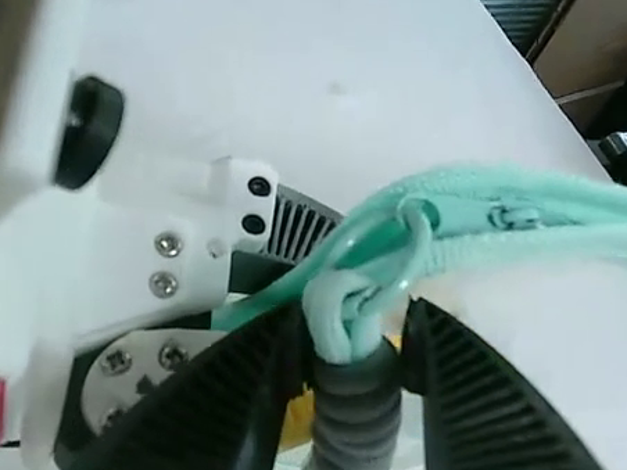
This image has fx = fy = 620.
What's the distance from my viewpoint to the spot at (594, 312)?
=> 0.420 m
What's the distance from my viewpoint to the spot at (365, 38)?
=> 0.481 m
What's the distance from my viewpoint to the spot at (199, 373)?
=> 0.110 m
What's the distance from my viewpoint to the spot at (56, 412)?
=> 0.146 m
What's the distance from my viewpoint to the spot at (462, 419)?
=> 0.094 m
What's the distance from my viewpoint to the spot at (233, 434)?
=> 0.095 m
